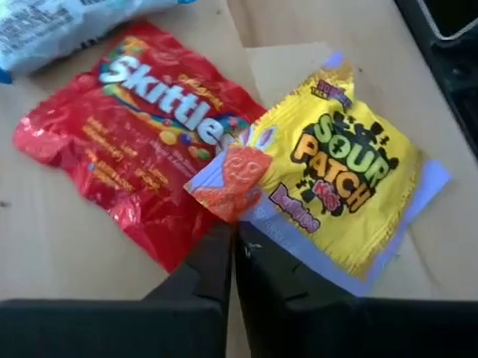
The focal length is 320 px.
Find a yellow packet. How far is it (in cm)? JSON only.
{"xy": [315, 175], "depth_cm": 11.5}
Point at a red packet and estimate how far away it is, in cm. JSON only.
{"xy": [133, 128], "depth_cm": 11.0}
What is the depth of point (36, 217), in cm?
10.5
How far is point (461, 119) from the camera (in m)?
0.15
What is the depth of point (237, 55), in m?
0.14
